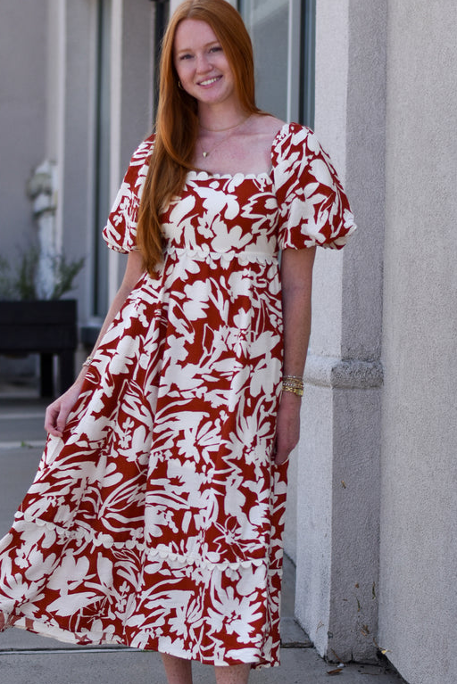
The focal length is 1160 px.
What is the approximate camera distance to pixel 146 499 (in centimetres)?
247

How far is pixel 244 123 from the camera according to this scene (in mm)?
2545

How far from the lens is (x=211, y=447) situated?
241 cm

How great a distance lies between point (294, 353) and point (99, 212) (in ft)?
26.4

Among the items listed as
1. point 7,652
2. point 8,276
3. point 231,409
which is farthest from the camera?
point 8,276

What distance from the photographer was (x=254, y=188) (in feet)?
7.96

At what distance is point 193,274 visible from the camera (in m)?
2.47

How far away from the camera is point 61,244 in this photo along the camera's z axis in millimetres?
10747

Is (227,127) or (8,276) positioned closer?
(227,127)

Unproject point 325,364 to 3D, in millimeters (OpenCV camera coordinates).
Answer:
(278, 64, 3340)

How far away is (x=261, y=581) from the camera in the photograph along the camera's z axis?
2389 mm

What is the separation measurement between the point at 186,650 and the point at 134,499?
1.10 ft

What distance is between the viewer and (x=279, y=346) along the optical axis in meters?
2.49

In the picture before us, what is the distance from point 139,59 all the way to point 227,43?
6.12 m

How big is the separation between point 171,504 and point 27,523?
0.33 m

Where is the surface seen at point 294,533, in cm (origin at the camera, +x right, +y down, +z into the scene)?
(26, 74, 449)

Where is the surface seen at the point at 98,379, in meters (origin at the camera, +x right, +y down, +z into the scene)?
(-0.28, 0.08, 2.56)

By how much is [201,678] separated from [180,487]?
101cm

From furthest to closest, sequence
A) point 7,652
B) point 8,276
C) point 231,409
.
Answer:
point 8,276
point 7,652
point 231,409

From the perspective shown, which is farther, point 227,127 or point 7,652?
point 7,652

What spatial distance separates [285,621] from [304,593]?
0.67ft

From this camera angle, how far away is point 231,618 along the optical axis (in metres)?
2.39
